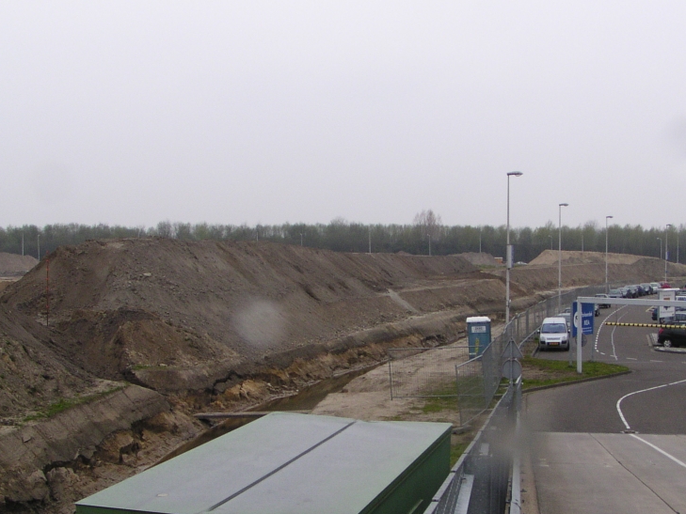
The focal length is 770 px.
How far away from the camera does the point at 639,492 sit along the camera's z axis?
13023mm

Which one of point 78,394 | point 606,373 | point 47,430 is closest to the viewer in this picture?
point 47,430

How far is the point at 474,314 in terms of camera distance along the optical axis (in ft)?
213

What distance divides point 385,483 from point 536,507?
5695 mm

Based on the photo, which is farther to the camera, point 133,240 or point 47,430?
point 133,240

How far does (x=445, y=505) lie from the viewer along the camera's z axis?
575cm

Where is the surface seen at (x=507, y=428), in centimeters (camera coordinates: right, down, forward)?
(250, 260, 1152)

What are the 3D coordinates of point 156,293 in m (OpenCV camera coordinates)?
(-9.34, 1.86, 38.61)

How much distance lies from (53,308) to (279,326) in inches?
465

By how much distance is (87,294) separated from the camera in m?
38.9

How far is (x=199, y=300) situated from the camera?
135 ft

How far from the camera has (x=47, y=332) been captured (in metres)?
30.1

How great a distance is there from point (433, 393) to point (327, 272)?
3476 centimetres

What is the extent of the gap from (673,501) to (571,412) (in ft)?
41.7

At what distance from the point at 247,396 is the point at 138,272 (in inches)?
473

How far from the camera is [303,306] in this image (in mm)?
48841

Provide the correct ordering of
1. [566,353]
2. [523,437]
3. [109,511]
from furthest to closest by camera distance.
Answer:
[566,353]
[523,437]
[109,511]

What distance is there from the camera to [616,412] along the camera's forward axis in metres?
24.8

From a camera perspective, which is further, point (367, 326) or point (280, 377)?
point (367, 326)

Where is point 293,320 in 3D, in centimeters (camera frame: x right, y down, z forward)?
(-293, 378, 4511)

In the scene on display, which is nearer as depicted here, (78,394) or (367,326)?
(78,394)

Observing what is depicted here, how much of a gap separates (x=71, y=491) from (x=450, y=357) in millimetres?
22512

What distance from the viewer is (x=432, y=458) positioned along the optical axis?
9.24m
